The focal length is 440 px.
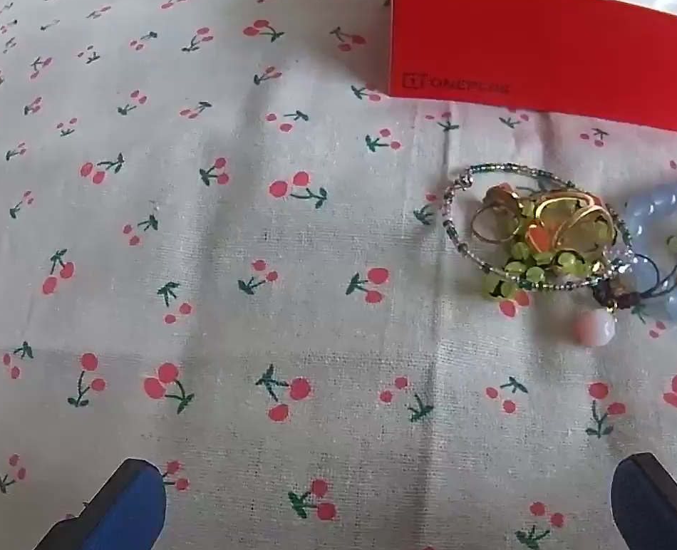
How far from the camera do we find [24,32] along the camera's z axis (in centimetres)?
25.2

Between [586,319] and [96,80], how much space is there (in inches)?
8.93

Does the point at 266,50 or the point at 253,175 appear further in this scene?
the point at 266,50

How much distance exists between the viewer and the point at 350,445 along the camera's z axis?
134 mm

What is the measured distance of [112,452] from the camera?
14.0cm

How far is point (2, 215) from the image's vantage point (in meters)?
0.187

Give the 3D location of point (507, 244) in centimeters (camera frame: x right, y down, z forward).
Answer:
(5.5, -1.0, 16.4)

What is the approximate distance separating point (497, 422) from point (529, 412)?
0.40 inches

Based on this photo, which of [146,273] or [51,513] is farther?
[146,273]

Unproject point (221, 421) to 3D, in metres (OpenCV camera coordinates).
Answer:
(-0.033, 0.041, 0.141)

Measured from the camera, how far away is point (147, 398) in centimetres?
14.7

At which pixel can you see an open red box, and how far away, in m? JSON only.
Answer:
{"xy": [589, 62], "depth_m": 0.168}

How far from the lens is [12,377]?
6.09 inches

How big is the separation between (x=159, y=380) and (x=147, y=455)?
24 millimetres

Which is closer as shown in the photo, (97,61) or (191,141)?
(191,141)

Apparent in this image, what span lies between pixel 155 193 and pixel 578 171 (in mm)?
155

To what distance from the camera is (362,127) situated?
18.7 centimetres

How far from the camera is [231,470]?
13.3 centimetres

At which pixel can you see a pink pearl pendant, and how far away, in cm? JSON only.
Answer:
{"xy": [594, 330], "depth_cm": 14.6}
